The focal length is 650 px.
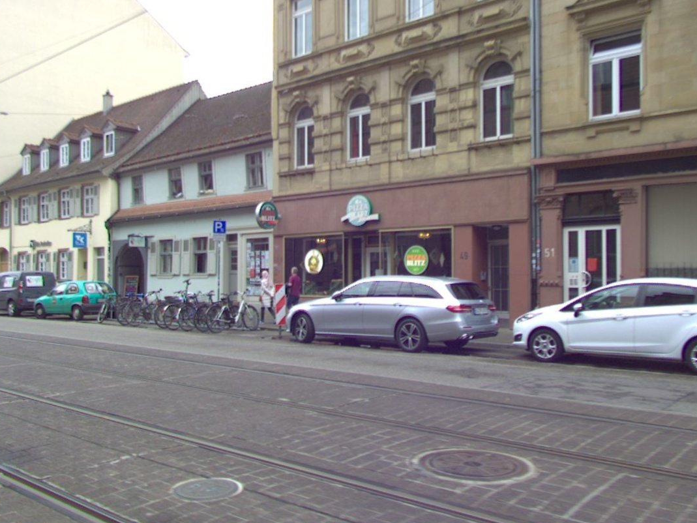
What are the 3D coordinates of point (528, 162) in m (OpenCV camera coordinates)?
(4.55, -2.45, 16.74)

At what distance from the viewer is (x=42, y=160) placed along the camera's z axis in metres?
36.5

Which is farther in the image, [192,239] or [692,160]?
[192,239]

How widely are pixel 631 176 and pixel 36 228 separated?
30.0 m

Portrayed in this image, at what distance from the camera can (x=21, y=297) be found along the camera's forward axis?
24998mm

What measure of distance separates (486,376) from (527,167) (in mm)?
8219

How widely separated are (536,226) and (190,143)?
16765mm

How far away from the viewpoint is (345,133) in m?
20.8

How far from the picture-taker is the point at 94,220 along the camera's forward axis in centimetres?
3018

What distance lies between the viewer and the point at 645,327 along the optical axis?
10517 mm

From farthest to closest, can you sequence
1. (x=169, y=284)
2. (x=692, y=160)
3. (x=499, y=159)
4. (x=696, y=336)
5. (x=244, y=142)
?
1. (x=169, y=284)
2. (x=244, y=142)
3. (x=499, y=159)
4. (x=692, y=160)
5. (x=696, y=336)

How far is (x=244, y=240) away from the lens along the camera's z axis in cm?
2358

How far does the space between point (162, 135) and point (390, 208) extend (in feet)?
55.7

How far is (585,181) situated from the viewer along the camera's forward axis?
15798 mm

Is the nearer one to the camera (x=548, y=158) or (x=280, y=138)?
(x=548, y=158)

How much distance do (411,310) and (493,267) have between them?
20.0ft

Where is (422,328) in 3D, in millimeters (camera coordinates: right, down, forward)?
(1398, 1238, 12499)

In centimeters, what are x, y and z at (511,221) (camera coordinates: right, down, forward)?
(414, -100, 1683)

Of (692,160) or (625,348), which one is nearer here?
(625,348)

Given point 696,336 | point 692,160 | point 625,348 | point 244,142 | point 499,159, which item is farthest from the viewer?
point 244,142

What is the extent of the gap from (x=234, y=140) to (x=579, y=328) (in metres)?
17.2

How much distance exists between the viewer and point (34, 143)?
40.0 meters

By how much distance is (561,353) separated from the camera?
37.3ft
